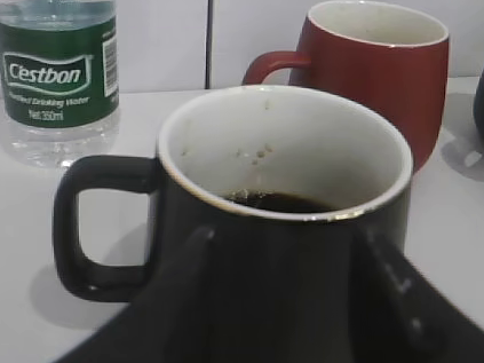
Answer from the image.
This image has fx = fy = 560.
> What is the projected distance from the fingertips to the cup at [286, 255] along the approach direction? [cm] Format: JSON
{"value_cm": 2.3}
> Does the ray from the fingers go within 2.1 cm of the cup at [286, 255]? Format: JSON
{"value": true}
